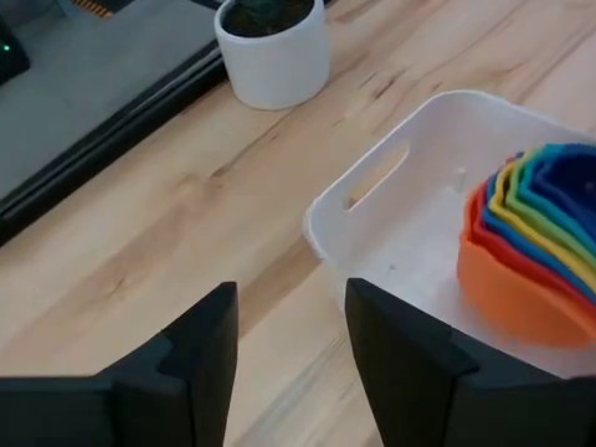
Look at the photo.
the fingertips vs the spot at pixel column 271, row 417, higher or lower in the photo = higher
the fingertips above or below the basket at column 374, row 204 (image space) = below
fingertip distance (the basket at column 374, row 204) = 18 centimeters
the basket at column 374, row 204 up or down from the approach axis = down
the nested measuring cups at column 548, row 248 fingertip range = 14 centimeters
